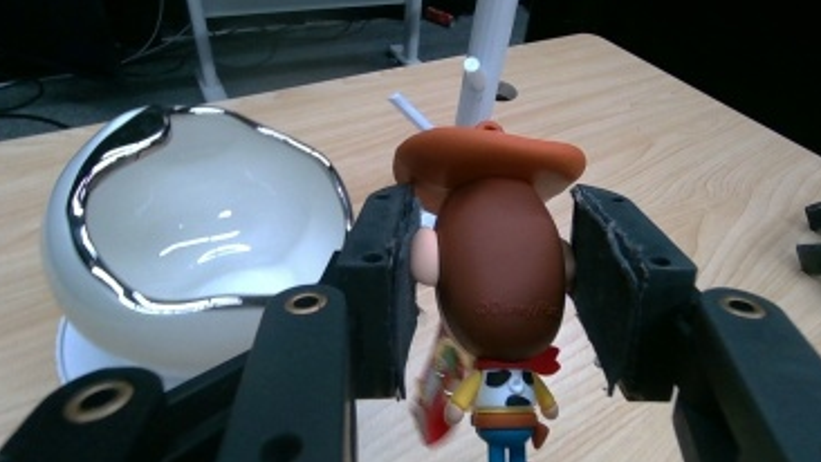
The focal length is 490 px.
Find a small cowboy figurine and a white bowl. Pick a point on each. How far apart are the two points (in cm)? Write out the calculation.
Small cowboy figurine: pixel (494, 315), depth ≈ 7.7 cm
White bowl: pixel (196, 223), depth ≈ 27.8 cm
Gap in the image plane ≈ 15.1 cm
Depth gap = 27.8 - 7.7 = 20.1 cm
Straight-line distance = √(gap in the image plane² + depth gap²) = √(15.1² + 20.1²) = 25.1 cm
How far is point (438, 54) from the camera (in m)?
2.156
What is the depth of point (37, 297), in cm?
28.2
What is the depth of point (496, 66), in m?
0.250
